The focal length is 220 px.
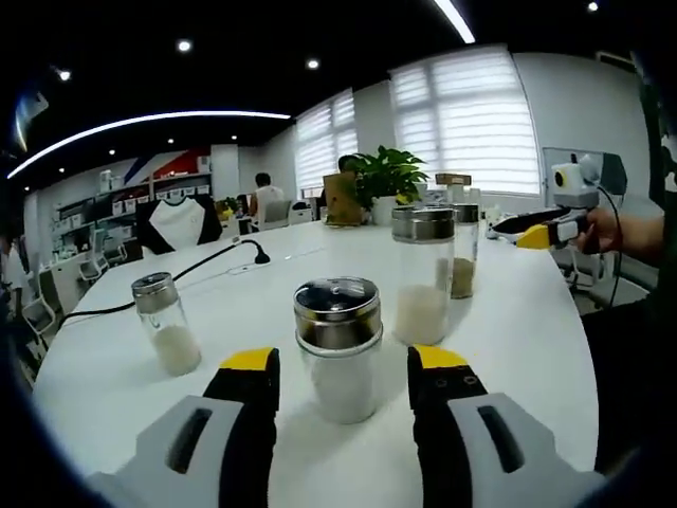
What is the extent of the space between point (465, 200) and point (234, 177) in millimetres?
4935

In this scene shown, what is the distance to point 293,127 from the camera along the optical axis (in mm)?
4006

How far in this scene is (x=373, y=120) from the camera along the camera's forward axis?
265.2cm

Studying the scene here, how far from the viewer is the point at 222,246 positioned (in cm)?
80.0

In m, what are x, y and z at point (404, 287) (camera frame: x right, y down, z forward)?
(0.049, 0.030, 0.179)

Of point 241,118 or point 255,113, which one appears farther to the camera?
point 241,118

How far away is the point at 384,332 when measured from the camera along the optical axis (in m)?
0.210

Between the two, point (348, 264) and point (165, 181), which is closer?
point (348, 264)

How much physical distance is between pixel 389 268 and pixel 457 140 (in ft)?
7.645

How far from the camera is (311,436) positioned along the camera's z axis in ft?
0.326

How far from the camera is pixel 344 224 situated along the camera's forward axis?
40.36 inches

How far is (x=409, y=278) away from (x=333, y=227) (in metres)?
0.877

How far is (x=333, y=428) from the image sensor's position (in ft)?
0.350

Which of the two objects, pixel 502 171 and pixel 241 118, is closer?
pixel 502 171

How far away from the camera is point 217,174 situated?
163.94 inches

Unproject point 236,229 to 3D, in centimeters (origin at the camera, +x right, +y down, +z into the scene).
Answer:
(-137.6, -27.6, 254.7)

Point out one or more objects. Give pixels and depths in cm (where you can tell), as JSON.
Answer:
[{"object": "potted plant", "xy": [386, 180], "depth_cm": 90.1}, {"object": "small bottle", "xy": [164, 321], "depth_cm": 12.9}, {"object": "short glass seasoning bottle", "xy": [339, 344]}, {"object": "black cable", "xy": [207, 259]}, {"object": "white table", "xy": [529, 328], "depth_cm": 16.5}]

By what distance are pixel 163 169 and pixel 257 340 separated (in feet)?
17.281
